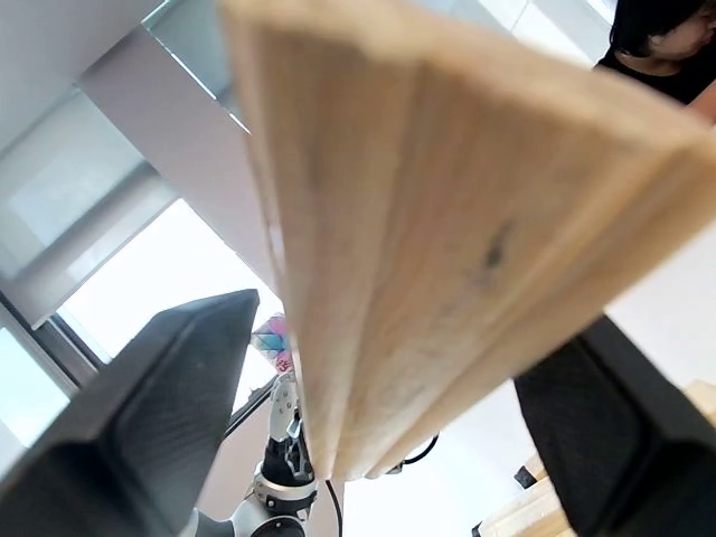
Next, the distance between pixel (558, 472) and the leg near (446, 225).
5.6 cm
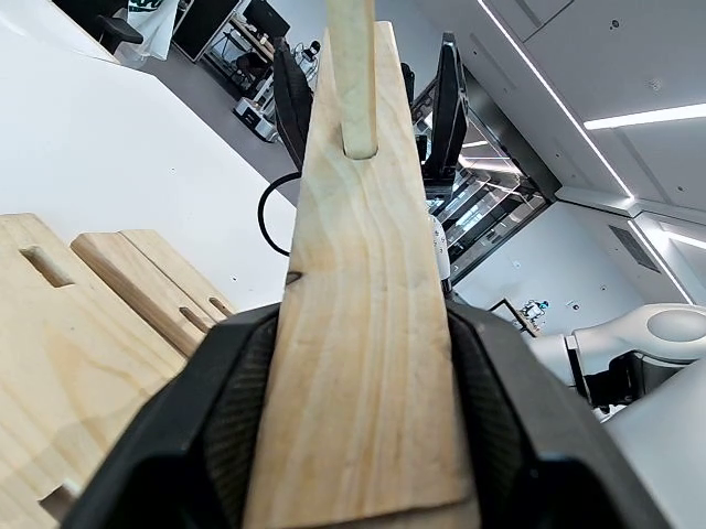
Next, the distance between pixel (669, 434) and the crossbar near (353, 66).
31.0 cm
